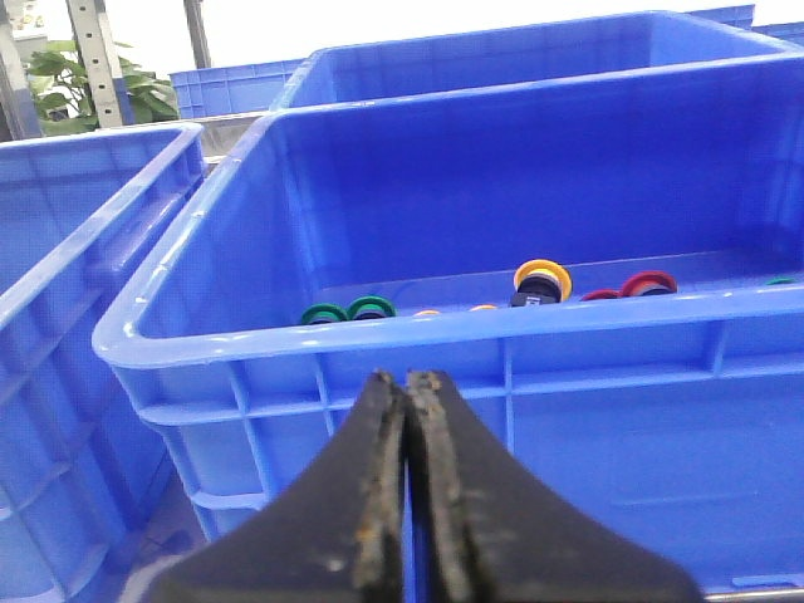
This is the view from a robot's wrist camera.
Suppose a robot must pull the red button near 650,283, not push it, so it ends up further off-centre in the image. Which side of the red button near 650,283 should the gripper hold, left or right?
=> right
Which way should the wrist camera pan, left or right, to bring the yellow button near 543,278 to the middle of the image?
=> right
